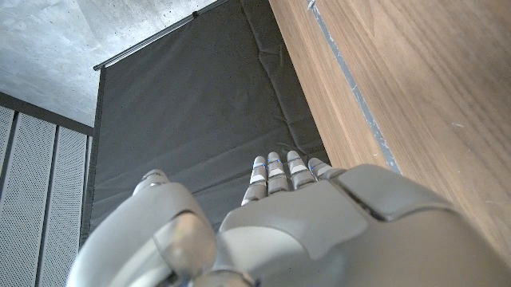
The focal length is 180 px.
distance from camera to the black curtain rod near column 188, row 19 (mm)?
865 mm.
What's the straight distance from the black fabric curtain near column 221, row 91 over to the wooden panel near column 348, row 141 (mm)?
479 mm.
